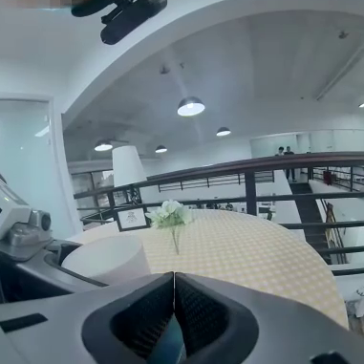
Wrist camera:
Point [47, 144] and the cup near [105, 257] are 2.255 m apart.
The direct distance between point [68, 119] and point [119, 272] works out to 2.564 m.
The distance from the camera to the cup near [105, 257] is 0.106 m.
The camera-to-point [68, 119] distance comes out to 1.775 m.
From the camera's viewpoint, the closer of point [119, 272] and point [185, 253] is point [119, 272].
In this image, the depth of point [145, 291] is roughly 0.069 m.
